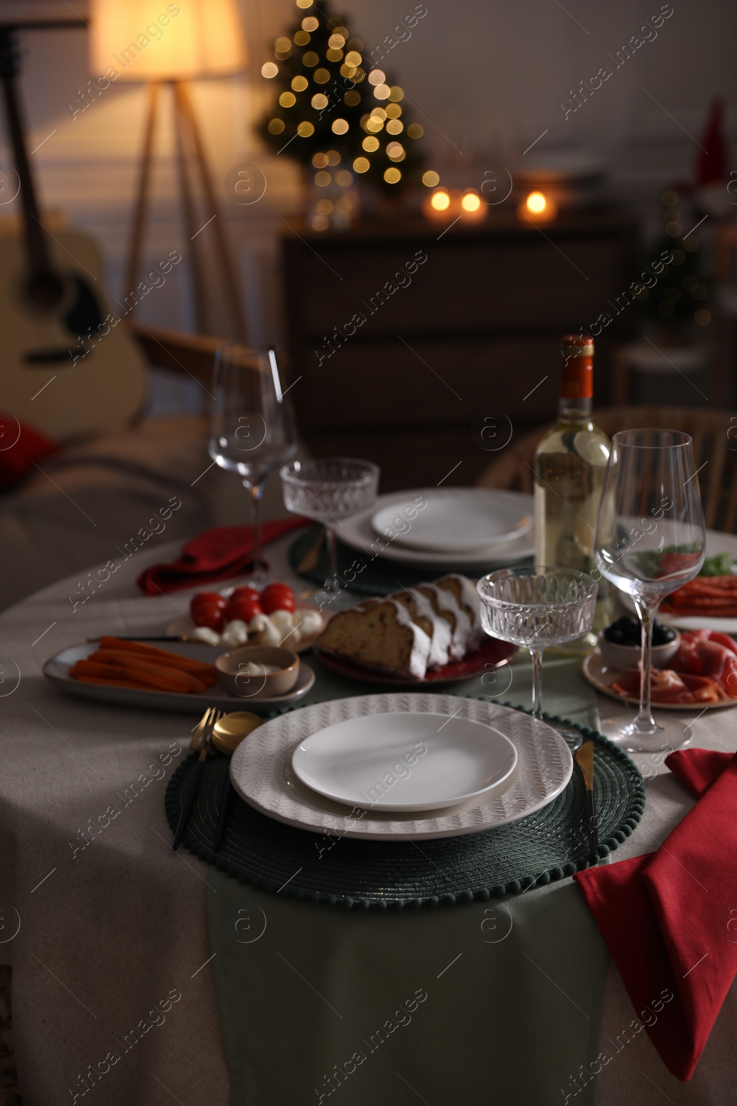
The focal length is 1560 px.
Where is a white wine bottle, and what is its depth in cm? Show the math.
Location: (572, 480)
Edge pixels: (572, 334), (572, 655)
Size in pixels = 655 − 334 = 321 px
True size ≈ 30.0 cm
Depth = focal length × true size / size in pixels = 1560 × 30.0 / 321 = 145.8 cm
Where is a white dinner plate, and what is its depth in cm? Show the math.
Location: (369, 822)
Edge pixels: (230, 772), (571, 769)
Size in pixels = √((571 − 230)² + (772 − 769)²) = 341 px
True size ≈ 26.3 cm
Depth = focal length × true size / size in pixels = 1560 × 26.3 / 341 = 120.3 cm
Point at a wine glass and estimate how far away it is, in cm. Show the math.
Location: (650, 551)
Edge pixels: (646, 750), (652, 429)
Size in pixels = √((652 − 646)² + (750 − 429)²) = 321 px
True size ≈ 26.5 cm
Depth = focal length × true size / size in pixels = 1560 × 26.5 / 321 = 128.8 cm
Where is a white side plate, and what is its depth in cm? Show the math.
Location: (405, 760)
Edge pixels: (292, 762), (515, 760)
Size in pixels = √((515 − 292)² + (762 − 760)²) = 223 px
True size ≈ 17.6 cm
Depth = focal length × true size / size in pixels = 1560 × 17.6 / 223 = 123.1 cm
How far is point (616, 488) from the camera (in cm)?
129.2
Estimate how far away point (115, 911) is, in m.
1.173
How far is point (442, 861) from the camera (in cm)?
114.5
